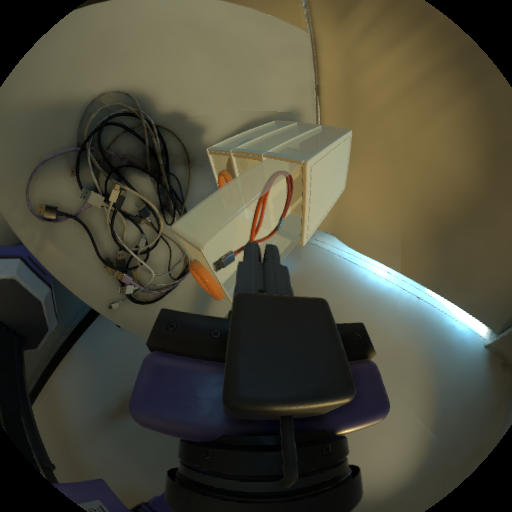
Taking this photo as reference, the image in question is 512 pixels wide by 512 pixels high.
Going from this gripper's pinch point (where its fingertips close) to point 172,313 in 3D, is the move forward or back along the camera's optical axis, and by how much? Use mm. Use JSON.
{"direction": "back", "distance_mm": 90}

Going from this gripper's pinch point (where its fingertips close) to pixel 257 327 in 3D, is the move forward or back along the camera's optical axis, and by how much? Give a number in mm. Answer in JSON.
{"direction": "back", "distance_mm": 113}

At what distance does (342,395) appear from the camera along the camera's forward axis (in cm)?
3.0

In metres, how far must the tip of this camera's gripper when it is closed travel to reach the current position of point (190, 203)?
0.211

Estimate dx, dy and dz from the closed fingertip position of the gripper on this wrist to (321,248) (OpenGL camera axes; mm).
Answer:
(333, 39, -749)

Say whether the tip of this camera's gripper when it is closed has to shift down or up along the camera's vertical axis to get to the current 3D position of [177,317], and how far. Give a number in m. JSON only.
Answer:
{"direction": "down", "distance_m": 0.024}

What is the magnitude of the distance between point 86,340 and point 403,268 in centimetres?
169.1

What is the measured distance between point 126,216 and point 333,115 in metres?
0.659

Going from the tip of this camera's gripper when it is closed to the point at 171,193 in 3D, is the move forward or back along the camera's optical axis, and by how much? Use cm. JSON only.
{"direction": "forward", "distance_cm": 9.9}

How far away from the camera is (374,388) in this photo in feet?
0.152

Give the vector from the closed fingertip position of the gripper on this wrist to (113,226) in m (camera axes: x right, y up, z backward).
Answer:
(-0.197, 0.041, -0.039)

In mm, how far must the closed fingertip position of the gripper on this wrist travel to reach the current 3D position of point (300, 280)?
682

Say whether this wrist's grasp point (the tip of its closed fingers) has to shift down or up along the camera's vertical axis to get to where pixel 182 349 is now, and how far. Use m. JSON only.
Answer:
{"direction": "down", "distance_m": 0.032}

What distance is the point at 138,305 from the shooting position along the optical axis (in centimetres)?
29.5

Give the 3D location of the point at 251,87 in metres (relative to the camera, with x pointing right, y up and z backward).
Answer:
(-0.009, 0.339, -0.262)

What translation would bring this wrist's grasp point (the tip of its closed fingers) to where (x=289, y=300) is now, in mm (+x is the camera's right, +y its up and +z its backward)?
(7, -13, 104)

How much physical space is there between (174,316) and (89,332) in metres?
1.197

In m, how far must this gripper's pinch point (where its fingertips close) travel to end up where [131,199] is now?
0.207

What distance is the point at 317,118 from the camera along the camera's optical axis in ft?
1.618

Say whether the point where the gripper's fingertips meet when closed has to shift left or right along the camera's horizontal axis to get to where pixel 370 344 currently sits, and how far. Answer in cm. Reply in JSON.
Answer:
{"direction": "right", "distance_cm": 4.8}
